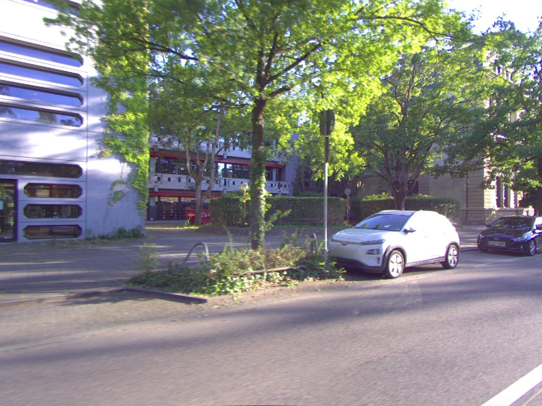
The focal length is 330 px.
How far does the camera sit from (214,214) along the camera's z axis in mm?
21935

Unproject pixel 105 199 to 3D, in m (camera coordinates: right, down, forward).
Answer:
(-6.76, -0.14, 13.45)

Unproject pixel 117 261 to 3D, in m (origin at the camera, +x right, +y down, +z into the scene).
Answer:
(-4.20, 1.54, 9.01)

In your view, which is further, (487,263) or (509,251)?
(509,251)

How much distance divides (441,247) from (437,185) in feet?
119

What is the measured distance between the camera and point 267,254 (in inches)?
289

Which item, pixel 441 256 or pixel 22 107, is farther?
pixel 22 107

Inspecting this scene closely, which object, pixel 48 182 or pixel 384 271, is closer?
pixel 384 271

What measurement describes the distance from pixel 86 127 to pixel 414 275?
12726mm

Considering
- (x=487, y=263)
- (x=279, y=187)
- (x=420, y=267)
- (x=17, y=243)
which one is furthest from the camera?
(x=279, y=187)

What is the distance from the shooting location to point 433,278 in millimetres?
7679

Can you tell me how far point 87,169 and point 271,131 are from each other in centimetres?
746

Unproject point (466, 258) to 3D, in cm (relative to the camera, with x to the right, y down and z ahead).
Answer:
(638, 174, 1101)

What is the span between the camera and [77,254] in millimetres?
10176

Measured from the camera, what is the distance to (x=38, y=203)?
40.5ft

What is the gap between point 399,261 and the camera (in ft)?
26.7

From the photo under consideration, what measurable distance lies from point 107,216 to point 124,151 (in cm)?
268

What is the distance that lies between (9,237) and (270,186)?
1366 inches

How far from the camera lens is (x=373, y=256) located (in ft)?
25.3

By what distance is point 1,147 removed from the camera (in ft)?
37.7

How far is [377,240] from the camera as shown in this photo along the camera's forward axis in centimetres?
768

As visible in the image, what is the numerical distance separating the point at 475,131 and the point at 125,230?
17681 millimetres

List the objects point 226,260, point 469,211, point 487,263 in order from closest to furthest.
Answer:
point 226,260, point 487,263, point 469,211
